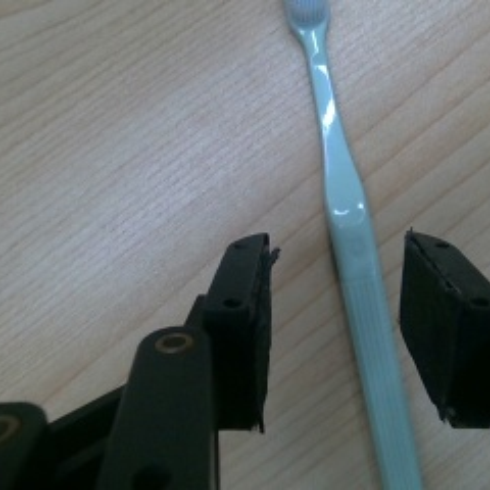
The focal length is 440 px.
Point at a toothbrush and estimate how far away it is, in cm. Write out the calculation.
Location: (339, 184)
Endpoints: (334, 248), (374, 240)
Size in pixels = √((374 - 334)² + (248 - 240)²) = 41 px
True size ≈ 1.2 cm
Depth = focal length · true size / size in pixels = 440 · 1.2 / 41 = 12.9 cm
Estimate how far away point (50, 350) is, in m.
0.146
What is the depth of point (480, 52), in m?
0.132
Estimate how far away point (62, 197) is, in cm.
13.9
